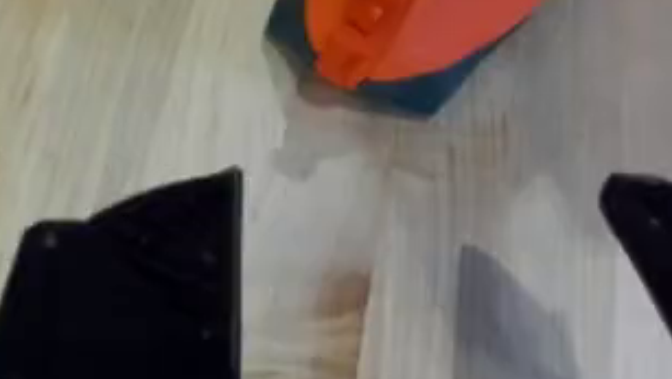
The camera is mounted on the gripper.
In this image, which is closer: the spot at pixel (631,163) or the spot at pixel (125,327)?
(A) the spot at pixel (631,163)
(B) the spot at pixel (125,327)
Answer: (B)
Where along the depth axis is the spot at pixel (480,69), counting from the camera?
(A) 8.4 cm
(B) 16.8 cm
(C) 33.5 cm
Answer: (C)
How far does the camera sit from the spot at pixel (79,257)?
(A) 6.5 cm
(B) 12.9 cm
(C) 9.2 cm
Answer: (B)
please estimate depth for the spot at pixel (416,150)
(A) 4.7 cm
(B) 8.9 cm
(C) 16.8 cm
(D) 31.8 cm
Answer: (D)
